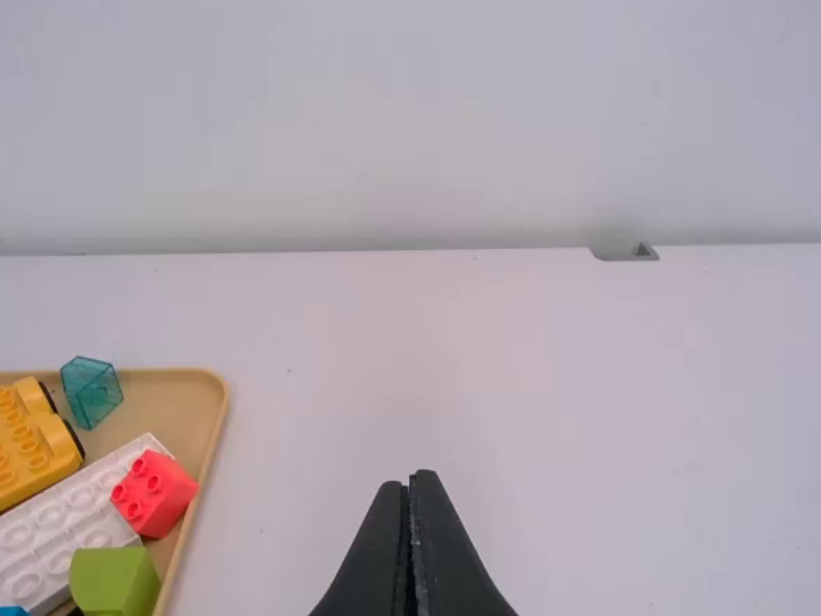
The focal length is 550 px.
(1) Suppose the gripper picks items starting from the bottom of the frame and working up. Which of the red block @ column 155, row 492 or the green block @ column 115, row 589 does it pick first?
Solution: The green block
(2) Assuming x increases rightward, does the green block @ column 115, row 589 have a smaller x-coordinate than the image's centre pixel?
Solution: Yes
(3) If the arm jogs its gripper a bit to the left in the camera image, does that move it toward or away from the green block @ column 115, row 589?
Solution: Toward
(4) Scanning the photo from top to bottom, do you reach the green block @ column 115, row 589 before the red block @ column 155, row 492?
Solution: No
